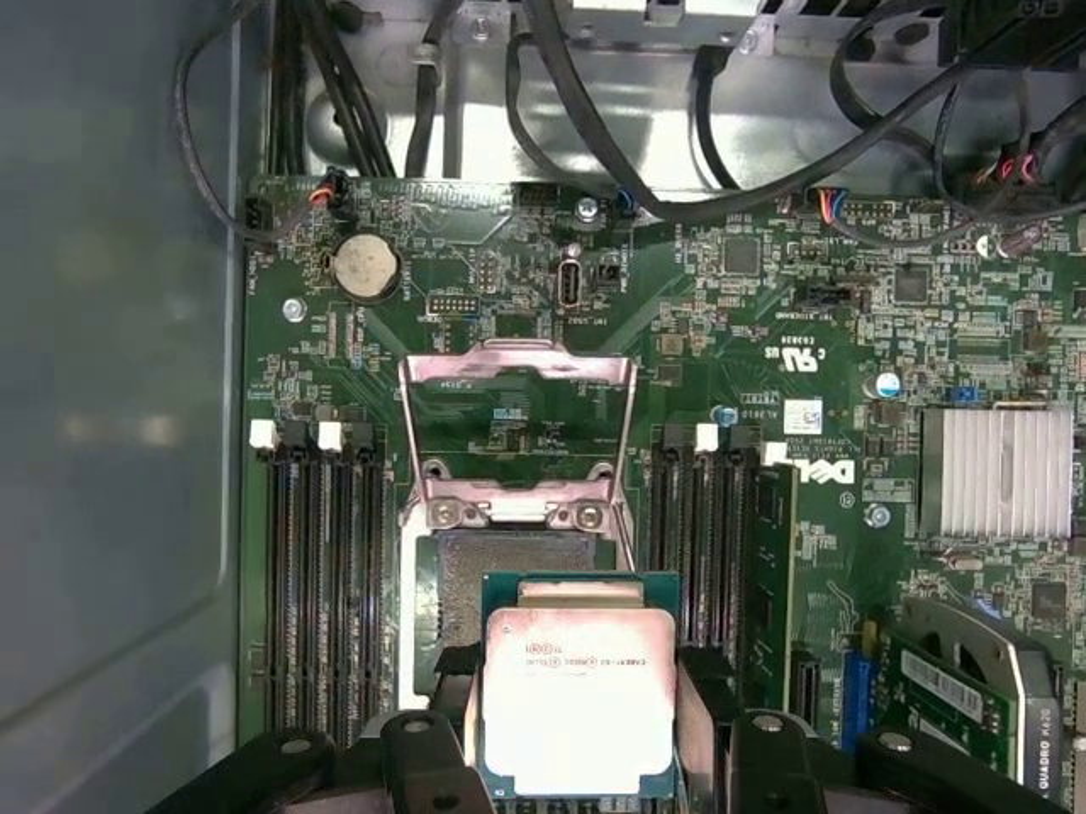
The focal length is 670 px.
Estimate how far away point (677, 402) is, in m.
0.225
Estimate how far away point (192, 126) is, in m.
0.186
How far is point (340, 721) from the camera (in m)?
0.222
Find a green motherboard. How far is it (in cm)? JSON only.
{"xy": [764, 326], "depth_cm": 22.6}
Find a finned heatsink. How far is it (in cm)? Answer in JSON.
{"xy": [996, 465], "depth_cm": 21.7}
